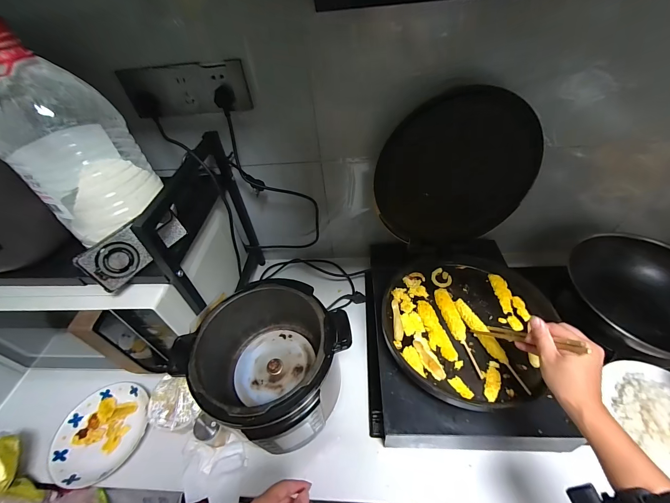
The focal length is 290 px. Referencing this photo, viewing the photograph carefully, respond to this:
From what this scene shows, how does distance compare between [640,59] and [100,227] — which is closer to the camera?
[100,227]

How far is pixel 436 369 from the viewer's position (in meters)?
0.529

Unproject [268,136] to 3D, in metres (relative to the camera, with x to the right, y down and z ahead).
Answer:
(-0.147, -0.254, 0.639)

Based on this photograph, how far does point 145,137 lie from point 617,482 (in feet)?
3.037

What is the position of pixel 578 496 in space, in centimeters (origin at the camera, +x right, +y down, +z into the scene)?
(28.1, 28.2, 33.4)

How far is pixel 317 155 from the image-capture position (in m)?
0.680

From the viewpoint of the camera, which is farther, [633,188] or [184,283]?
[633,188]

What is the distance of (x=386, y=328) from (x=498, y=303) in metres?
0.257

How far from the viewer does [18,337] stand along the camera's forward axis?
70.2 cm

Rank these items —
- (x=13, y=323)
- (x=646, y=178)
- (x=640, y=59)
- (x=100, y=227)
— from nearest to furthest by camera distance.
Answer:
1. (x=100, y=227)
2. (x=640, y=59)
3. (x=646, y=178)
4. (x=13, y=323)

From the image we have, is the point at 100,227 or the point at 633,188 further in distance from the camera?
the point at 633,188

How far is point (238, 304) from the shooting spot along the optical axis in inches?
26.17

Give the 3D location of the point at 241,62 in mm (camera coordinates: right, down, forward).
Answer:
(-176, -357, 545)

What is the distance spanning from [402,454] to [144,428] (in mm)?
547

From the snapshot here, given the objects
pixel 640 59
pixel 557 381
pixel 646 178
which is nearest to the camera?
pixel 557 381

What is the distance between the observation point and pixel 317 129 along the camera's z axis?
0.641 metres

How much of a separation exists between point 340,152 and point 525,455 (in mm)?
729

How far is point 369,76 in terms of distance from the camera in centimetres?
58.7

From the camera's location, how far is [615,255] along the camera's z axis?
0.660 metres

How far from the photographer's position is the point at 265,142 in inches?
25.34

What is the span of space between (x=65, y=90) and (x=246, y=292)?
41.1 centimetres

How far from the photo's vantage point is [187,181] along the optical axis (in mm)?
577

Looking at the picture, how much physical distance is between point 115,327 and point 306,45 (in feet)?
2.577
